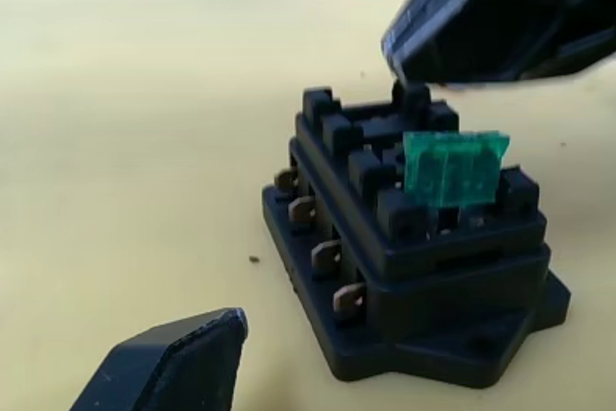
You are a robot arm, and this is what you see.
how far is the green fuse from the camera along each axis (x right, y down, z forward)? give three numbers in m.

(0.010, -0.019, 0.107)

